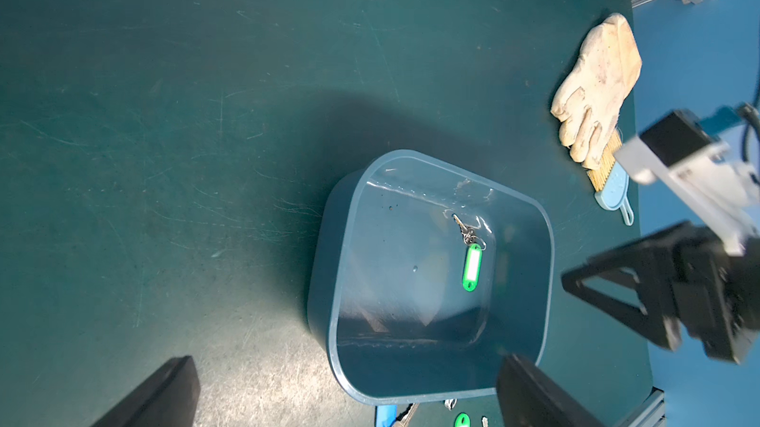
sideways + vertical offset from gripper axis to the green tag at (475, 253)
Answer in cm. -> right 13.8; down 14.2
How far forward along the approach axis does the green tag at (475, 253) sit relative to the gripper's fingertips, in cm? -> 21.0
